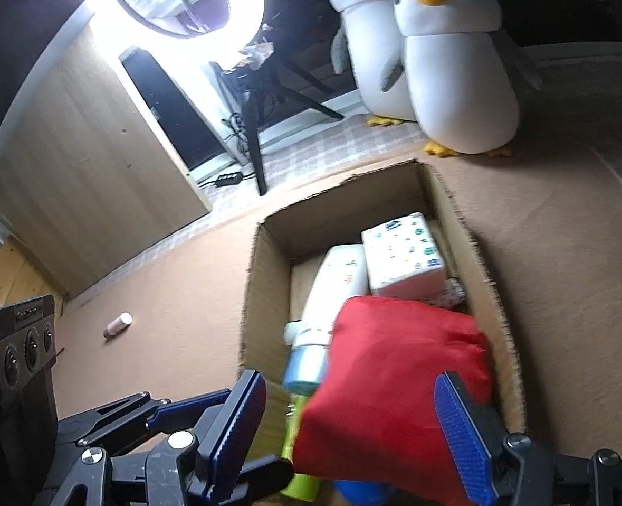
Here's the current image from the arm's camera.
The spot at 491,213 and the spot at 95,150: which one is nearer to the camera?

spot at 491,213

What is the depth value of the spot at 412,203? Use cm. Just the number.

29.2

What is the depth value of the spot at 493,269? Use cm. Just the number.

23.5

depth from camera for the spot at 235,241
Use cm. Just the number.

43.5

